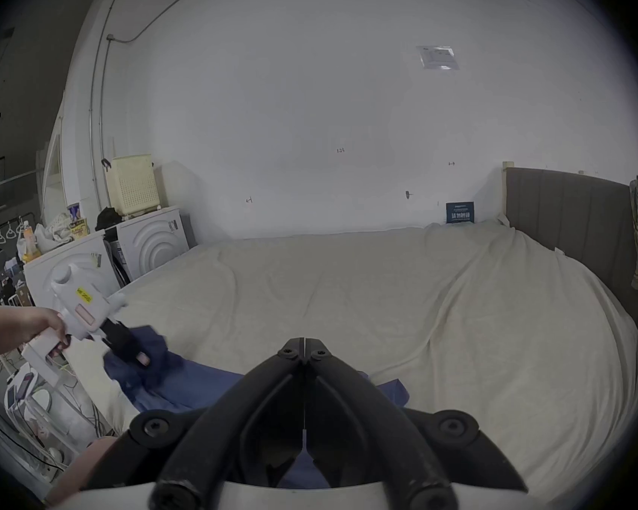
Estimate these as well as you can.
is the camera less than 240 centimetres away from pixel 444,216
yes
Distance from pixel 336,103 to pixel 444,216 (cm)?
approximately 87.1 centimetres
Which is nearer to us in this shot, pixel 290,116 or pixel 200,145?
pixel 290,116
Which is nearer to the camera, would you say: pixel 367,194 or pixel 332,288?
pixel 332,288
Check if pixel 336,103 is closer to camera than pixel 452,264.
no
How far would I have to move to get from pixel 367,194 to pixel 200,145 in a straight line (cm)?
approximately 122.5 centimetres
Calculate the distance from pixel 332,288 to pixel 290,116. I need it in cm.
approximately 103.3 centimetres
